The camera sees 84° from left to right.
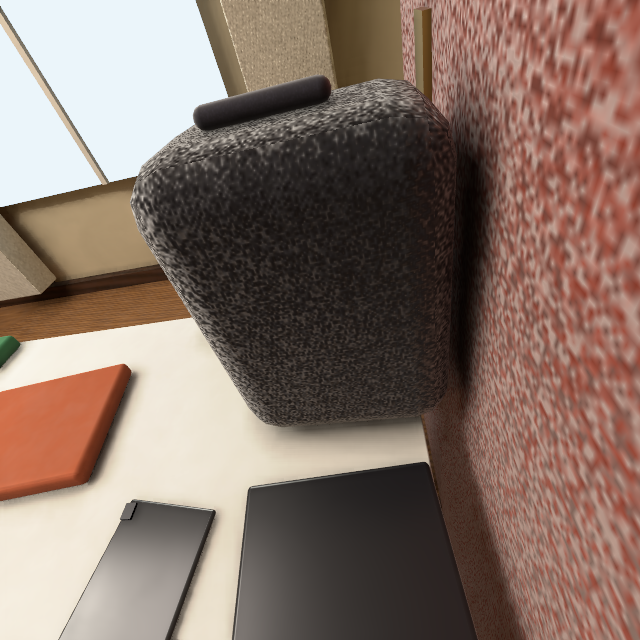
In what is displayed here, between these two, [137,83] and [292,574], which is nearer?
[292,574]

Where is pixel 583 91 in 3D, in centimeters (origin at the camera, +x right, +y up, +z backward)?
(11.0, 9.5, -14.7)

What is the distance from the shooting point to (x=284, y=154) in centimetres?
25.4

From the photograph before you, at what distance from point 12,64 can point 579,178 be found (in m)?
2.382

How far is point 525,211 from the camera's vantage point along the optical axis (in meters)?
0.216

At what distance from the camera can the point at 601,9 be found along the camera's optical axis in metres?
0.130

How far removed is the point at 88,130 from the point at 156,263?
0.867 metres

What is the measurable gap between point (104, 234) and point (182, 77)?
3.852ft

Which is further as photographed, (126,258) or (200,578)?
(126,258)

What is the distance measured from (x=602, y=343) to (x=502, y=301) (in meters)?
0.126

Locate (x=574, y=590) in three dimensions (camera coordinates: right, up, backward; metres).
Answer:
(0.158, -0.167, -0.218)

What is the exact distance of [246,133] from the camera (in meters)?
0.272

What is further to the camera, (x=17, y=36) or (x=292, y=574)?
(x=17, y=36)

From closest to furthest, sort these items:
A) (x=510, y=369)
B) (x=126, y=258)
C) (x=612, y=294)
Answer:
(x=612, y=294) < (x=510, y=369) < (x=126, y=258)

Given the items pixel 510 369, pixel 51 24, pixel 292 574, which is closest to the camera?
pixel 510 369

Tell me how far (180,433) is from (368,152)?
0.492 meters

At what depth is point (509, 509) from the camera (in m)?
0.335

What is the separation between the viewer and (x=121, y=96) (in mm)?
1681

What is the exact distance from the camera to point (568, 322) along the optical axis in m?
0.183

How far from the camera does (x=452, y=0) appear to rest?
303 mm

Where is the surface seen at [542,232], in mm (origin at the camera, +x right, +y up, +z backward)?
(125, 49, -198)

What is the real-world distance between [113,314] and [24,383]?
67.67 inches

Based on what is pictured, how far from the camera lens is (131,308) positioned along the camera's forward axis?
7.490 feet
